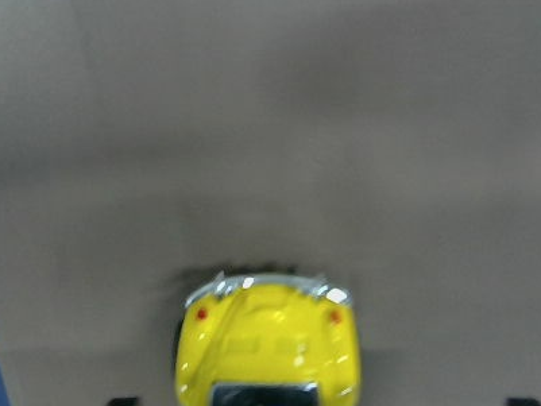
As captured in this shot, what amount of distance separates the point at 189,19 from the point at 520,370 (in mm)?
129

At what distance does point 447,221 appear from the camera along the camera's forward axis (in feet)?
0.523

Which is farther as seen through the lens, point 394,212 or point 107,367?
point 107,367

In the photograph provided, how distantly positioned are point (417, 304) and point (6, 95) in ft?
0.387

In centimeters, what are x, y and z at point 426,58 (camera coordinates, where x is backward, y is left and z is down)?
(-14.4, -3.6, -3.3)

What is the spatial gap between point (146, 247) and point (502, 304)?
96 millimetres

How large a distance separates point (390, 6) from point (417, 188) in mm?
45

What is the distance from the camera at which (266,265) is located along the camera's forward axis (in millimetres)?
166

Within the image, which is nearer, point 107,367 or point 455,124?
point 455,124

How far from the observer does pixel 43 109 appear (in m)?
0.153

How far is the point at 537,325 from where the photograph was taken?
17.0 centimetres

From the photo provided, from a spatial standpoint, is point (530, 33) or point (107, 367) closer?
point (530, 33)

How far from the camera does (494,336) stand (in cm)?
17.1

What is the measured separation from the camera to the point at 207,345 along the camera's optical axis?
5.85 inches

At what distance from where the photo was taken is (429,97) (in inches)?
5.82

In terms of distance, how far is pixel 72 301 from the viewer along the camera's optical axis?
173 millimetres

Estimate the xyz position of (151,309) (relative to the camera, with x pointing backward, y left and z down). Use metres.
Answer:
(-0.173, 0.033, 0.029)

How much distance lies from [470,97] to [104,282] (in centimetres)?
10.6

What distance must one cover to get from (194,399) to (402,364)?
0.202 feet

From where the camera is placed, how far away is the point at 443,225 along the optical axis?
0.525 feet

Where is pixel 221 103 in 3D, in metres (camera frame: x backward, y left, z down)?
(-0.151, 0.012, -0.024)
